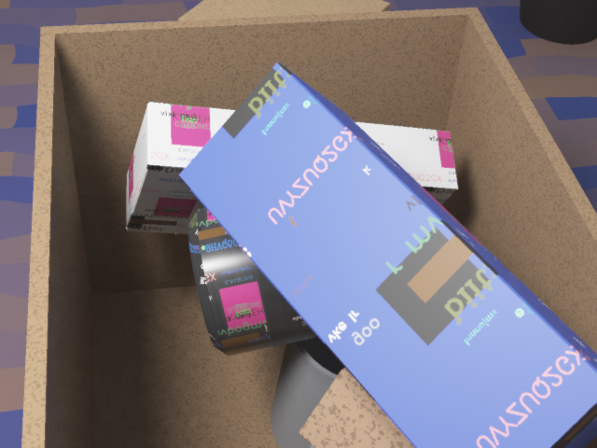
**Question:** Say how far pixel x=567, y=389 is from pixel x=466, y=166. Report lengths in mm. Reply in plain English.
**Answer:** The segment joining pixel x=567, y=389 and pixel x=466, y=166 has a length of 279 millimeters.

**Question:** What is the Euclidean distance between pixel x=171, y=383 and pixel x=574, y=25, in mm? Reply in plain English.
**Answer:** In the real scene, pixel x=171, y=383 and pixel x=574, y=25 are separated by 568 millimeters, point to point.

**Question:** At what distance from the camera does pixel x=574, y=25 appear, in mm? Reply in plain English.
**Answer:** The camera is separated from pixel x=574, y=25 by 956 millimeters.

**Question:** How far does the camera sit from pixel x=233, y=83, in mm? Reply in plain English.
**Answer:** From the viewpoint of this photo, pixel x=233, y=83 is 586 millimeters away.

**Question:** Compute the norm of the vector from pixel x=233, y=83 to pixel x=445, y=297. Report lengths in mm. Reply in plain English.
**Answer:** Pixel x=233, y=83 and pixel x=445, y=297 are 263 millimeters apart.

